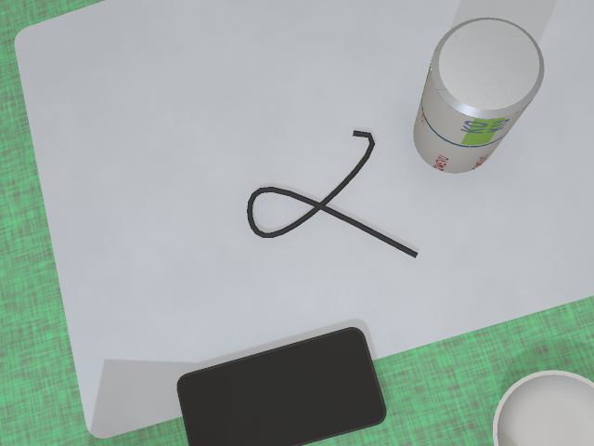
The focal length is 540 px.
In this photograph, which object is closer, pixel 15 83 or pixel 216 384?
pixel 216 384

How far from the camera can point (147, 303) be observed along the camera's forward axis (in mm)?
441

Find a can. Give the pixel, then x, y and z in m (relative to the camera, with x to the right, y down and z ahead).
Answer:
(475, 92), at (0.106, -0.077, 0.317)

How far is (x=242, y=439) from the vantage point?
1.325 feet

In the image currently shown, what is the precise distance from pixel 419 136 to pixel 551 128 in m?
0.113

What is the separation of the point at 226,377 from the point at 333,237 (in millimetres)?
138

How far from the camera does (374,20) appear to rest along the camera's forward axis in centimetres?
46.6

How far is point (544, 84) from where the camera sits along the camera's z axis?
43.8cm

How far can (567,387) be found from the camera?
383 mm

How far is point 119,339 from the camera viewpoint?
438mm

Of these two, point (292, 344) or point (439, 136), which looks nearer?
point (439, 136)

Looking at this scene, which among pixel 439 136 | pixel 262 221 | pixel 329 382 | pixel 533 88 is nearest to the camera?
pixel 533 88

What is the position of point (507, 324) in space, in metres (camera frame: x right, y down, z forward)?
(0.159, 0.077, 0.406)

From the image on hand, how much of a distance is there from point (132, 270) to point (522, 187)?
0.325 metres

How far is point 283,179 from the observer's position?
44.8cm

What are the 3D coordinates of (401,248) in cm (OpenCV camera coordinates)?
(8.2, 2.0, 42.1)

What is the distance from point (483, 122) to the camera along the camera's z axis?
322 millimetres

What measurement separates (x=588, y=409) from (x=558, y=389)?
0.023 meters

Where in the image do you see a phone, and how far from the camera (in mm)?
(285, 394), 407 mm
